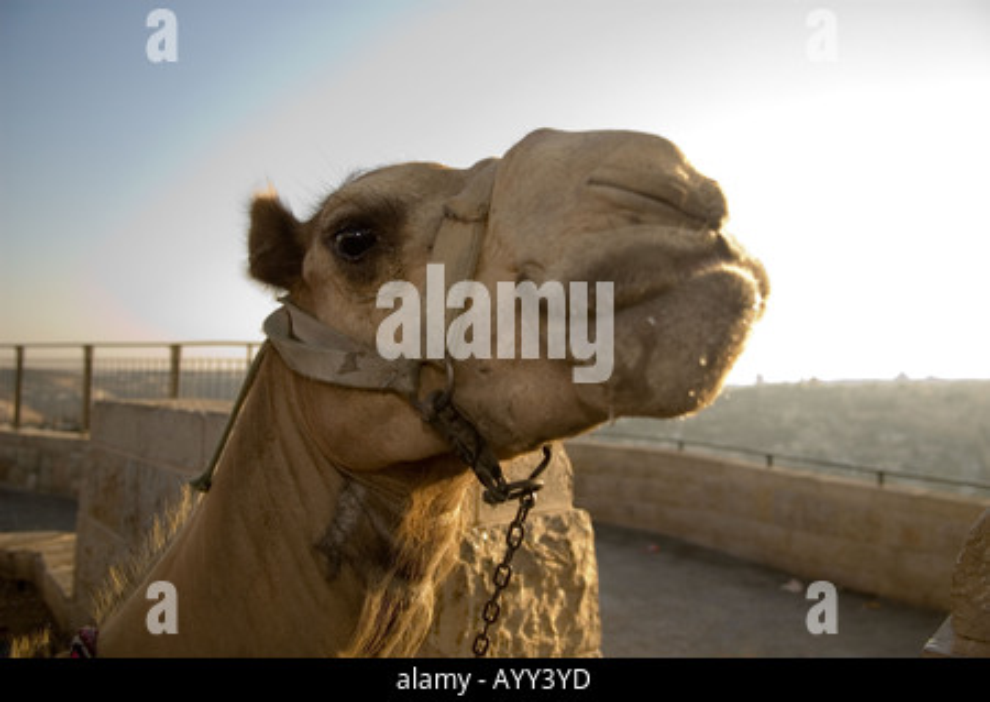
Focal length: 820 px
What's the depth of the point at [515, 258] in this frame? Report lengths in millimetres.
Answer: about 710 mm
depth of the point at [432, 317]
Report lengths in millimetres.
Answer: about 779 mm
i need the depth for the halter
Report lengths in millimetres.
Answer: about 795 mm
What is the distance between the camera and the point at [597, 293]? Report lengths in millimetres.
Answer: about 650 mm
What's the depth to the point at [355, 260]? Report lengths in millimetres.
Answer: about 858 mm
